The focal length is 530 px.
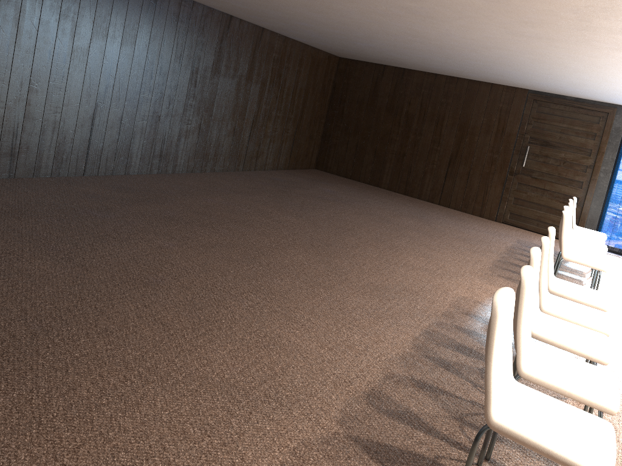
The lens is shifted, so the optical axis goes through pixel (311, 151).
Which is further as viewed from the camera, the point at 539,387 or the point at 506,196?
the point at 506,196

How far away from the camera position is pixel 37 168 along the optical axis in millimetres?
5903

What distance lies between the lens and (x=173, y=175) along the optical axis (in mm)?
7613

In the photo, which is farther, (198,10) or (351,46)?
(351,46)

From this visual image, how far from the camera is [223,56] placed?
812cm

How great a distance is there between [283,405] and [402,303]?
201 cm

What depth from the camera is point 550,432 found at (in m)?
2.05

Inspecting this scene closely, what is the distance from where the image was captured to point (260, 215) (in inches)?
251

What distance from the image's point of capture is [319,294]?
4235 millimetres

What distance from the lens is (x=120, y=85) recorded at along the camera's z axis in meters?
6.60

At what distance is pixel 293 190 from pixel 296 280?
4.05 meters

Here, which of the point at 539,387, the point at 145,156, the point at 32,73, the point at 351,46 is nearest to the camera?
the point at 539,387

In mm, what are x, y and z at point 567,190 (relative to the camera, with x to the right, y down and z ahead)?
(4419, 680, 9189)

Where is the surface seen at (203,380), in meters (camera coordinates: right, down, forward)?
(-0.54, 1.17, 2.70)

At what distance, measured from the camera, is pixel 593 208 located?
29.5 ft

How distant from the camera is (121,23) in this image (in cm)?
639

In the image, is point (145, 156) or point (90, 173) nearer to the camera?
point (90, 173)

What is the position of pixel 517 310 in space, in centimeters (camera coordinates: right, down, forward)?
(102, 79, 262)

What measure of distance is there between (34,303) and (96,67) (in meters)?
3.75

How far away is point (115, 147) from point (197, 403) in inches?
191

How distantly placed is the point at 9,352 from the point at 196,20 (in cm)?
562

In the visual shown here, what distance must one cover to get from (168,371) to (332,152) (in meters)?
8.78

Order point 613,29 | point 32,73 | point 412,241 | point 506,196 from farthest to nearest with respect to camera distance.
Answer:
1. point 506,196
2. point 412,241
3. point 32,73
4. point 613,29
